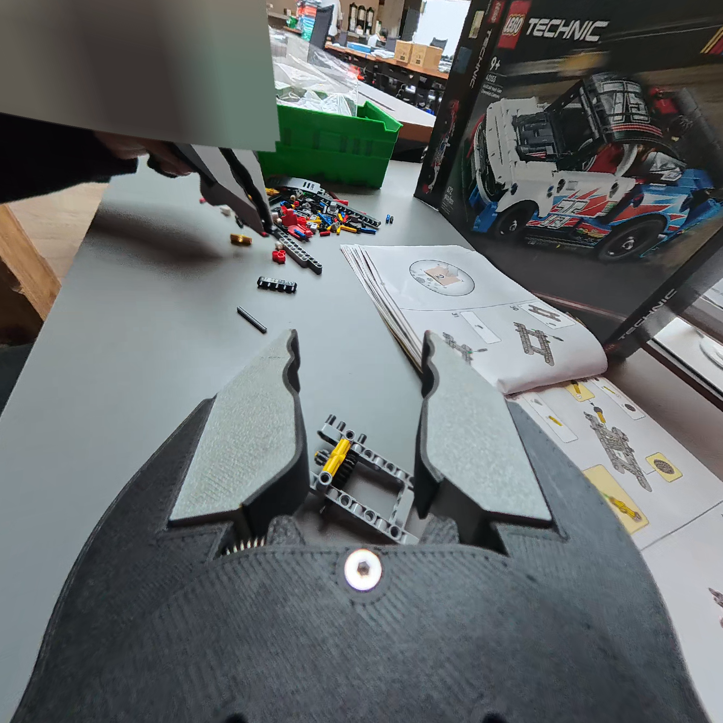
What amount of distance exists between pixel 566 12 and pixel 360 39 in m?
5.89

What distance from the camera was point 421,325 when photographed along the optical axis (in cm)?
30.1

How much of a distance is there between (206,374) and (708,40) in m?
0.44

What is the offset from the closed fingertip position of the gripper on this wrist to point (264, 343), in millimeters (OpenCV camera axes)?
(-83, -1, 106)

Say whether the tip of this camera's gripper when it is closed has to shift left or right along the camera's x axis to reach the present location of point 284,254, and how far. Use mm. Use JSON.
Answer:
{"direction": "left", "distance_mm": 88}

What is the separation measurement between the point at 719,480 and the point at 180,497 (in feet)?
1.21

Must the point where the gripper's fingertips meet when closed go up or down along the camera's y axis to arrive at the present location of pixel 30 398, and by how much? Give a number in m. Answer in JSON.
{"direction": "down", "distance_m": 0.038}

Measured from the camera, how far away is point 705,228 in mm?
228

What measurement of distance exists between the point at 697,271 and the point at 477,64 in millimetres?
408

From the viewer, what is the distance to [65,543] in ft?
0.48

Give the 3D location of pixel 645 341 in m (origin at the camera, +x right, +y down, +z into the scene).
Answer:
(0.296, -0.021, 0.317)

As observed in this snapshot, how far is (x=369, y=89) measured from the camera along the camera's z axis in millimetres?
1073

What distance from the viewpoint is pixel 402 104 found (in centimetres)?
96.8

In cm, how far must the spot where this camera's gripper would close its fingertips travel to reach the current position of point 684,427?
33.2

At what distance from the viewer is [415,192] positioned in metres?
0.58

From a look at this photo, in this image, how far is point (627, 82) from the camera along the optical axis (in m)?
0.27

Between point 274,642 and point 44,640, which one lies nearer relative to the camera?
point 274,642

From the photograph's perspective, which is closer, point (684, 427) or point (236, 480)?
point (236, 480)

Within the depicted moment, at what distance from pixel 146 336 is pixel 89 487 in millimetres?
121

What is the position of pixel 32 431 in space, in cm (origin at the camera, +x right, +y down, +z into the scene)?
(-19.4, 4.1, 17.9)

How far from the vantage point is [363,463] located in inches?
7.67

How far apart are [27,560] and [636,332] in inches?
18.44

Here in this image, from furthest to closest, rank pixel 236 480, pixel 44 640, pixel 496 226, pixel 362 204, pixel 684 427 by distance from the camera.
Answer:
1. pixel 362 204
2. pixel 496 226
3. pixel 684 427
4. pixel 44 640
5. pixel 236 480

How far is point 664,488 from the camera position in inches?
8.79

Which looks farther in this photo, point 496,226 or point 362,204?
point 362,204

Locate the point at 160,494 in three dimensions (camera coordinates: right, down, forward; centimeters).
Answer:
(-4.3, 2.8, 6.5)

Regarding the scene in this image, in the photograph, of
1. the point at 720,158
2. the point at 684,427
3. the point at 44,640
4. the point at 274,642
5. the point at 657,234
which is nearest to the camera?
the point at 274,642
